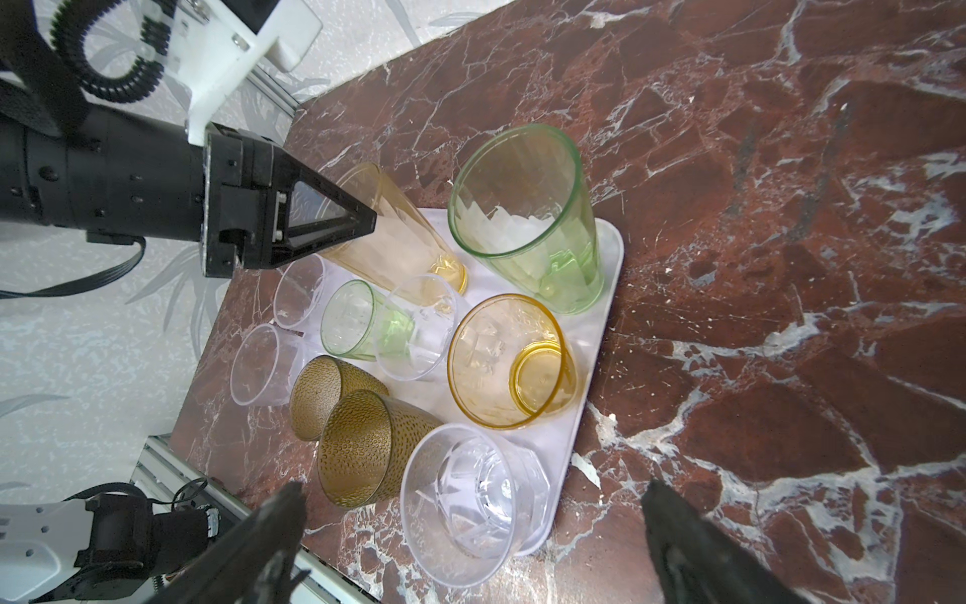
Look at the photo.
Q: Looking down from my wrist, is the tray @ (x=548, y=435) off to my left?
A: No.
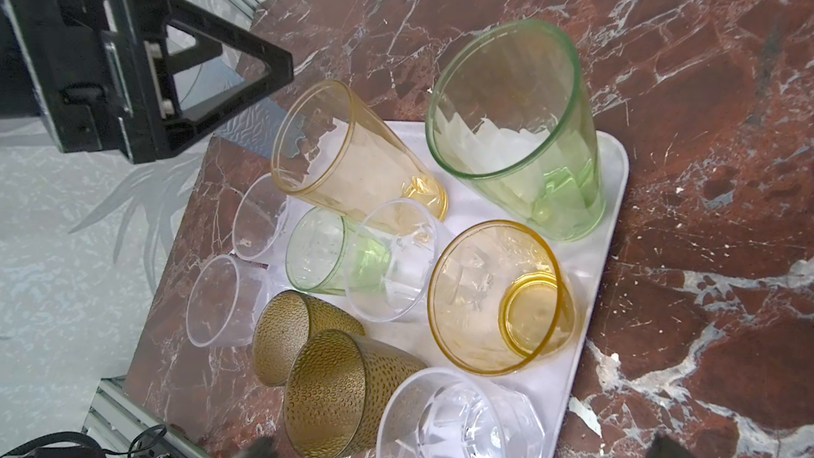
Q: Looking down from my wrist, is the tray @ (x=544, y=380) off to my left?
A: No.
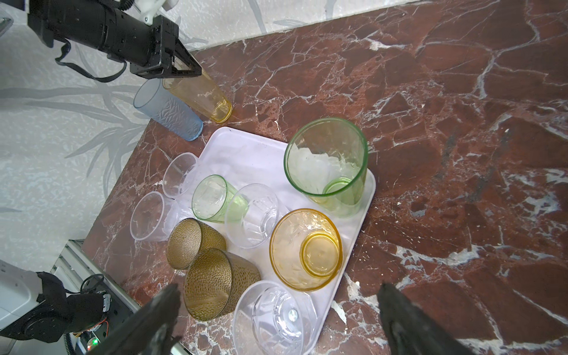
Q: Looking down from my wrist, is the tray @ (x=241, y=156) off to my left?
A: Yes.
